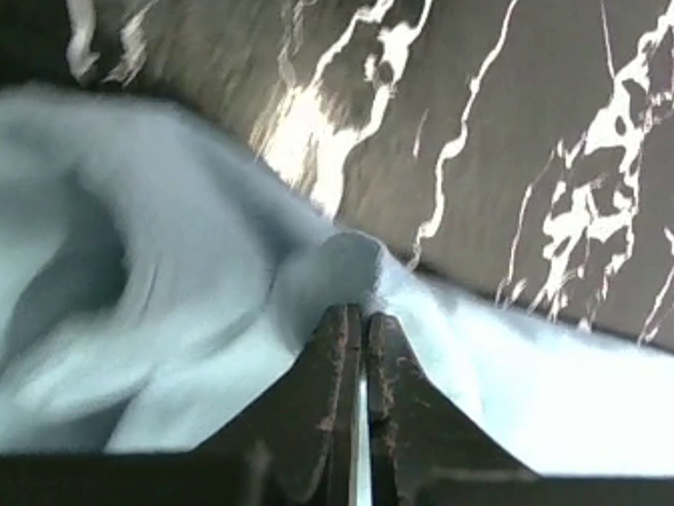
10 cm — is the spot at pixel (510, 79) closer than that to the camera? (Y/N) N.
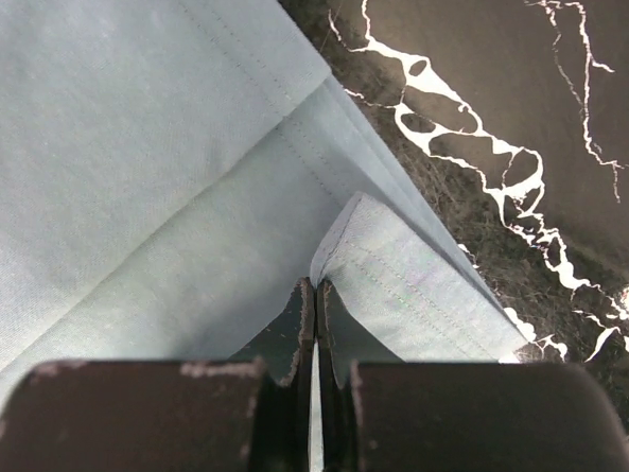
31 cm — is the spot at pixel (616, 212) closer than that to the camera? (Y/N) Y.
